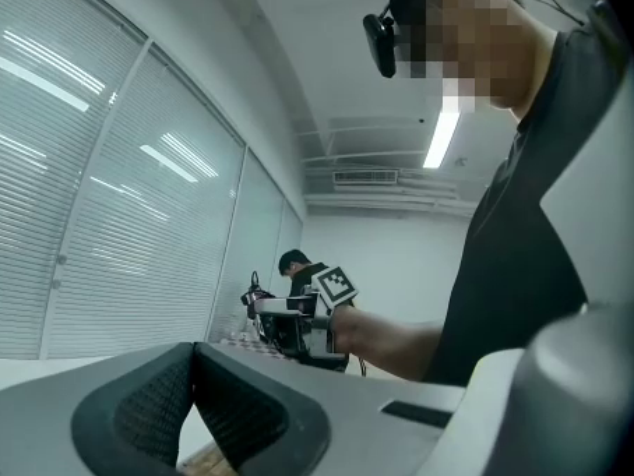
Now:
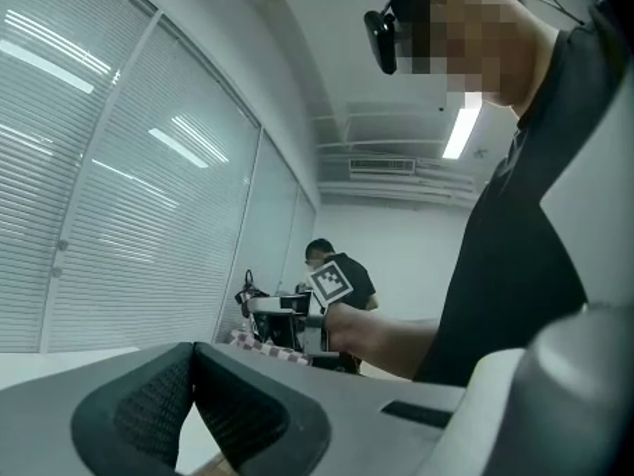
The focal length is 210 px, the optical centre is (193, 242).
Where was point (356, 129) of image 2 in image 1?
[339, 143]
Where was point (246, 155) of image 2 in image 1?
[232, 171]
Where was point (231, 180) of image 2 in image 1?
[218, 194]
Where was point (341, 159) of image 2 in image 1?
[325, 172]
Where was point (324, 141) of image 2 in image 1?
[309, 155]
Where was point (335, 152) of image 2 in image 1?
[320, 166]
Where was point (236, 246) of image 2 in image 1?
[223, 259]
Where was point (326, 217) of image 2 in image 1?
[312, 227]
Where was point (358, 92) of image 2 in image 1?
[340, 108]
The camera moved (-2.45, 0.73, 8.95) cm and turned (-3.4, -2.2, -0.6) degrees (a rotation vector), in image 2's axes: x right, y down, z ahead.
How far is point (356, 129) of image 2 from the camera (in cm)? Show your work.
Same point in image 1: (339, 143)
Lens distortion: too large to triangulate
Depth ≈ 247.5 cm
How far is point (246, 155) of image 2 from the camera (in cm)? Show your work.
Same point in image 1: (232, 171)
Lens distortion: small
Corrected for the turn = (232, 171) rotated by (3.4, 2.2, 0.6) degrees = (242, 157)
Shift in x = 242 − 246 = -4 px, too small to triangulate
Depth ≈ 159.4 cm
